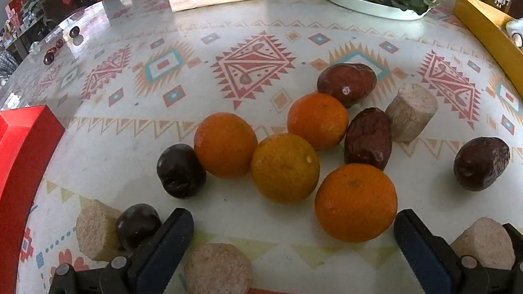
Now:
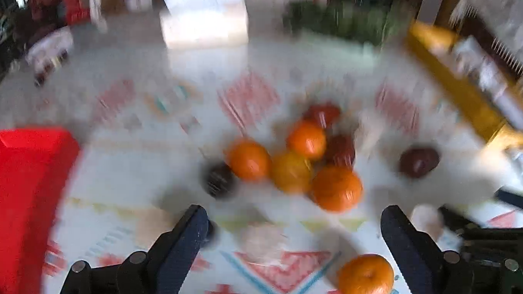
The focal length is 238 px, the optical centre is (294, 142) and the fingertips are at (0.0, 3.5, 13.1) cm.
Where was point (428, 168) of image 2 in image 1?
[495, 171]
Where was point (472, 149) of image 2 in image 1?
out of view
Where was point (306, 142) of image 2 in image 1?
[313, 122]
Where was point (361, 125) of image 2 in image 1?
[401, 102]
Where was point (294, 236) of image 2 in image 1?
[277, 266]
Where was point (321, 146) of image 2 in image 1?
[336, 129]
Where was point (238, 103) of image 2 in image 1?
[238, 70]
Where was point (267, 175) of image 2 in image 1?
[247, 169]
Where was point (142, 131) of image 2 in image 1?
[122, 104]
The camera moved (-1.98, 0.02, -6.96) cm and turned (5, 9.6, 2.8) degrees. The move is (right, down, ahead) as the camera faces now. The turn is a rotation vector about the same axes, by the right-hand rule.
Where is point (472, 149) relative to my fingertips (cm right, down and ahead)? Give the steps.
In image 1: out of view, so can't triangulate
Depth by eye ≈ 24.7 cm
Right of the camera ≈ 23.3 cm
Down from the camera ≈ 0.9 cm
Offset = (right, down, depth) - fingertips = (23.3, 0.9, 24.7) - (0.0, 3.5, 13.1) = (23.3, -2.6, 11.6) cm
Would closing now pinch that exact spot? no
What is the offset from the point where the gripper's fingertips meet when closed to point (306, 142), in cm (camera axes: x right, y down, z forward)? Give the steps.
In image 1: (313, 122)
Lens distortion: small
Without the rotation = (313, 122) rotated by (-5, -9.6, -2.8) degrees = (273, 143)
Disparity in x = 273 - 306 = -33 px
Pixels from centre = 273 - 294 = -21 px
Depth = (focal length × move right - pixels from centre × move ahead) / disparity = (238 × (-1.98) - (-21) × (-6.96)) / (-33) = (-471.24 - 146.16) / (-33) = -617.4 / (-33) = 18.7 cm
Right of the camera = (x - centre x) × depth / focal length = (306 - 294) × 18.7 / 238 = 0.9 cm
Down from the camera = (y - centre y) × depth / focal length = (142 - 142) × 18.7 / 238 = 0.0 cm
Offset = (right, down, depth) - fingertips = (0.9, 0.0, 18.7) - (0.0, 3.5, 13.1) = (0.9, -3.5, 5.6) cm
Would closing now pinch that exact spot? no
